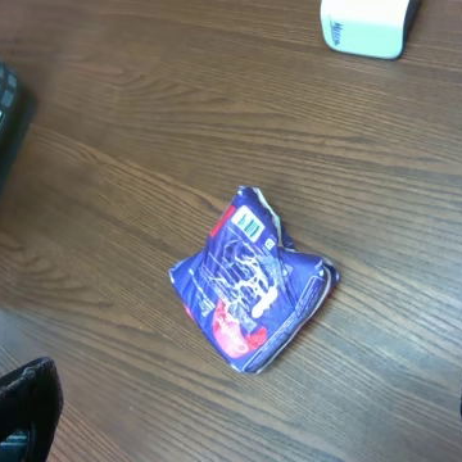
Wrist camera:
Does the barcode label lie left or right of the jaws?
left
The barcode label: how far in front of the fingers, along the direction the hand points (inches)? Digits only.
11.1
Say how far the tool tip is from the purple packet. Measure in inches. Digits only.
10.7
